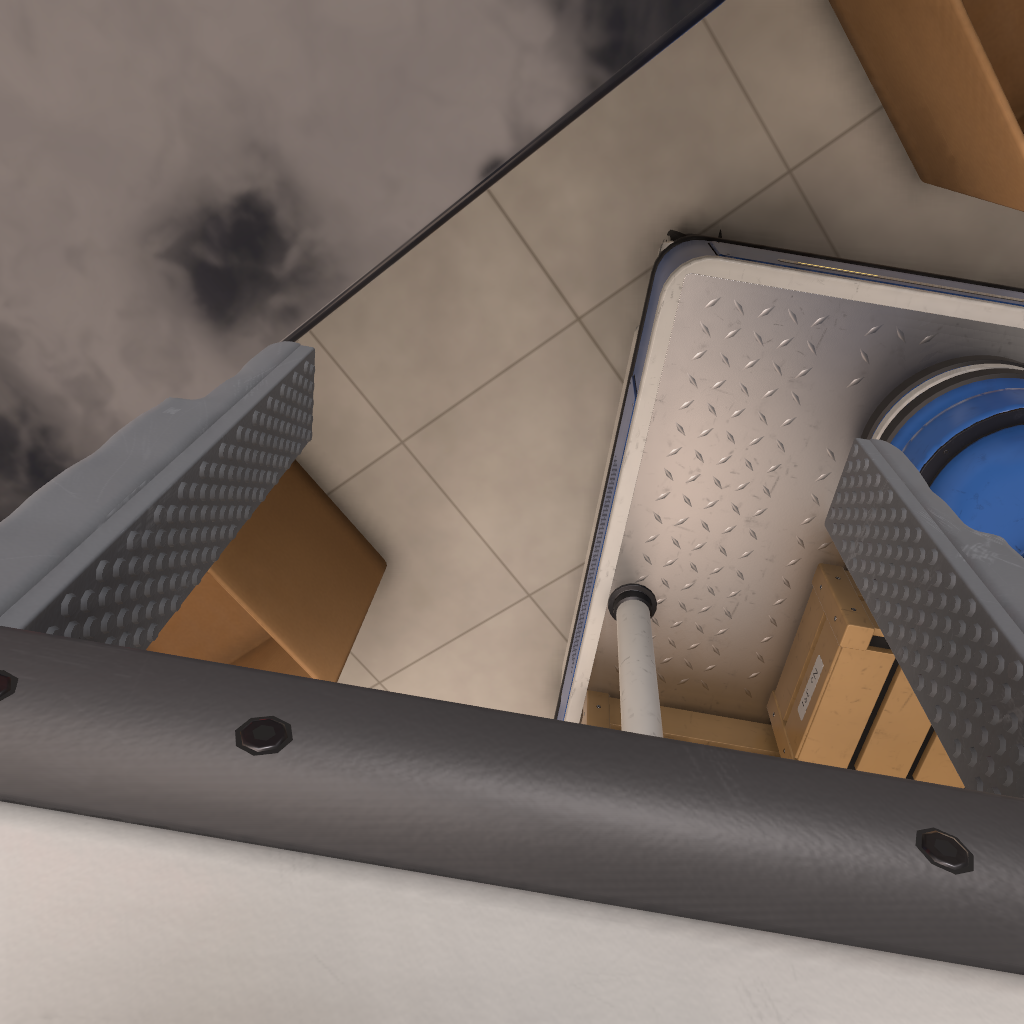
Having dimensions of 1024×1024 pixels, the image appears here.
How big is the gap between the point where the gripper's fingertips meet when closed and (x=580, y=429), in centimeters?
103.6

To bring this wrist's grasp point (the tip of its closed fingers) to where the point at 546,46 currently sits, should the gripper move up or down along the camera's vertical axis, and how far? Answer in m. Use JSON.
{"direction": "up", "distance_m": 0.175}

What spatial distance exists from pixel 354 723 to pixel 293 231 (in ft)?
1.191

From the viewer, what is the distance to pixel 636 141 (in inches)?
41.63

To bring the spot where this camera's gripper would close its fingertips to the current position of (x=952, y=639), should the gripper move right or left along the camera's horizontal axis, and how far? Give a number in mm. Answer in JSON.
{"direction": "right", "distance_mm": 59}

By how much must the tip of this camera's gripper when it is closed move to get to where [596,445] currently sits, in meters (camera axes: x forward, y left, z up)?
(1.037, -0.108, 0.079)

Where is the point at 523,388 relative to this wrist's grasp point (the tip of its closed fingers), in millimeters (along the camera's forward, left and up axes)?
(1007, -1, 158)

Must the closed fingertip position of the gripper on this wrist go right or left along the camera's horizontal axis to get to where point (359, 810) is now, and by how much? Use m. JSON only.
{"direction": "left", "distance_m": 0.027}

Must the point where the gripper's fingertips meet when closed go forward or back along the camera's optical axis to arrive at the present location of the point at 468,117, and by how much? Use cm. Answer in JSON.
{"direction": "forward", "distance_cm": 16.0}

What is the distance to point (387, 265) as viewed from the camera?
400 millimetres

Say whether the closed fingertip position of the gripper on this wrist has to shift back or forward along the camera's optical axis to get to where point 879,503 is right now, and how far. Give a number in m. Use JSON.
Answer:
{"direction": "back", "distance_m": 0.026}

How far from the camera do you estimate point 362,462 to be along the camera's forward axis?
4.225ft

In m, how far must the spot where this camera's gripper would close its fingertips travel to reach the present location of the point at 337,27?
0.253

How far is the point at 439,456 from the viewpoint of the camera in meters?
1.273

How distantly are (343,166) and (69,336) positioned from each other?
0.168m

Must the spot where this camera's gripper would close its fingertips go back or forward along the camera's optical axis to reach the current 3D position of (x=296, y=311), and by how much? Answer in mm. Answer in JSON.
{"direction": "forward", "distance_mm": 205}

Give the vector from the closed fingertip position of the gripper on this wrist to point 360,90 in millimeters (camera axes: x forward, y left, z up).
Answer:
(158, 81, 163)

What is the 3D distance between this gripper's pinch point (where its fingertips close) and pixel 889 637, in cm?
8.3

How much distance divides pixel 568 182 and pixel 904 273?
1.379 feet

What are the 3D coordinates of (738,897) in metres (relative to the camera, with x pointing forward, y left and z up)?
(0.065, -0.017, -0.029)
